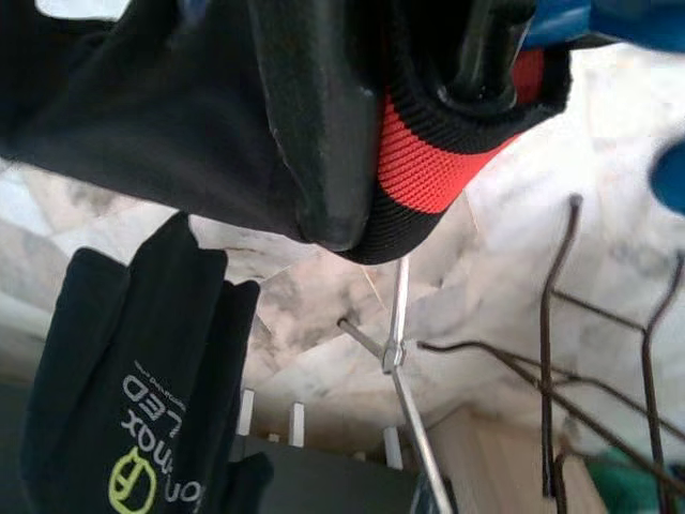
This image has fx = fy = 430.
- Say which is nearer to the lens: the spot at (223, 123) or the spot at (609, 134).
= spot at (223, 123)
